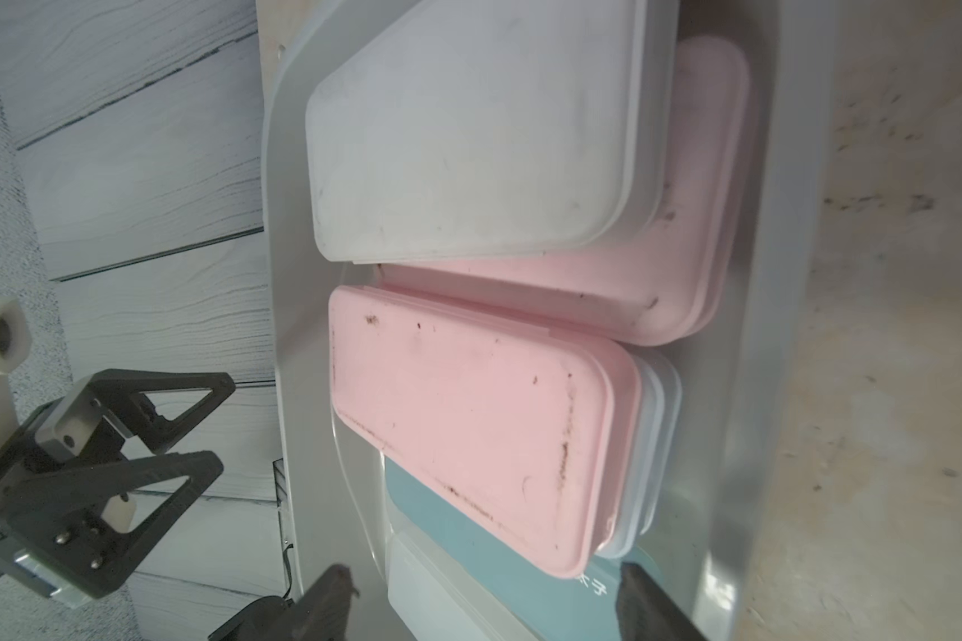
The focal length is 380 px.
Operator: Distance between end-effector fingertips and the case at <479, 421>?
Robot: 7.7 centimetres
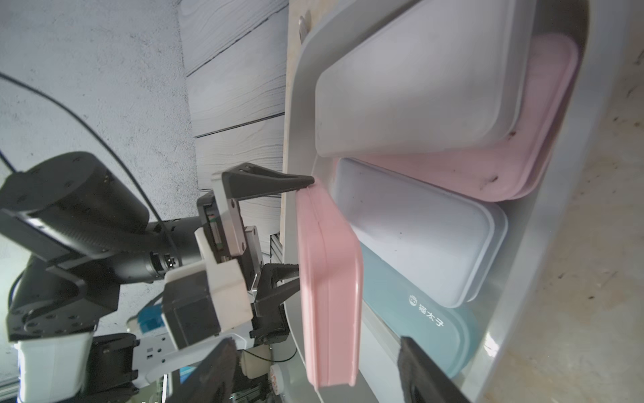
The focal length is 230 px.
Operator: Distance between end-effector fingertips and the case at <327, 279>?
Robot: 2.6 centimetres
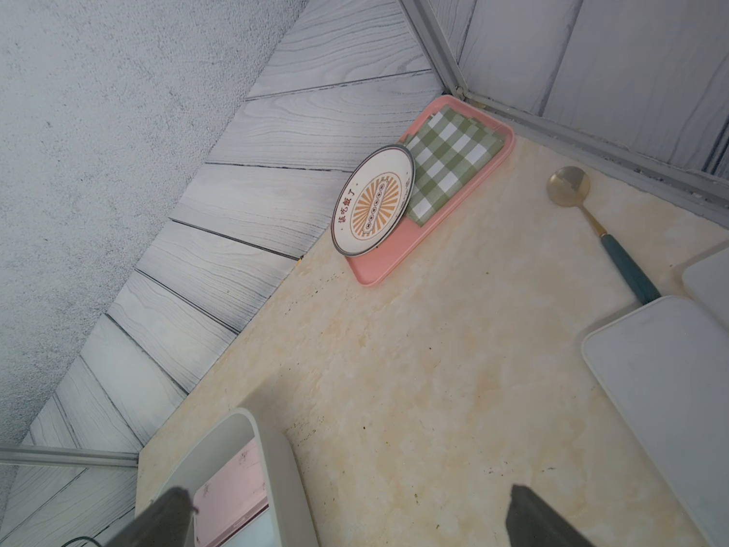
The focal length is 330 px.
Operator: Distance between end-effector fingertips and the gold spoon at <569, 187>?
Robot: 41.9 centimetres
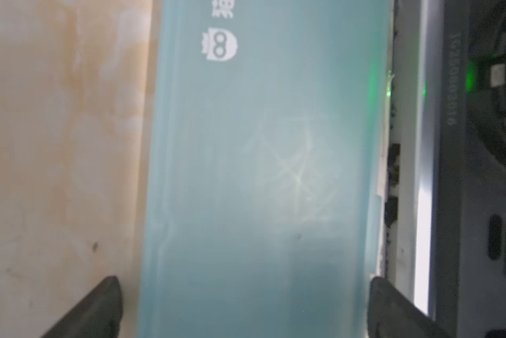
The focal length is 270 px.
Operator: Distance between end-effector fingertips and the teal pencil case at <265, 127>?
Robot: 5.3 centimetres
